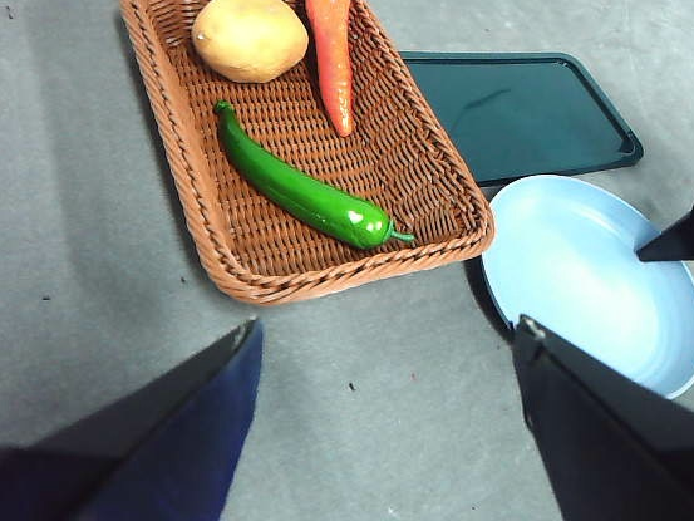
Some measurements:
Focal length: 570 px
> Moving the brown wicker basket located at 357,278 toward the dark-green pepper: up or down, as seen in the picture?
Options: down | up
up
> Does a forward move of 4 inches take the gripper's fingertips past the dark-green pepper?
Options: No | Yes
No
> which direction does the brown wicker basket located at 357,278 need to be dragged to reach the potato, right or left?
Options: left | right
left
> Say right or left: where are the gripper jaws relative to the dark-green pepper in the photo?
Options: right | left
right
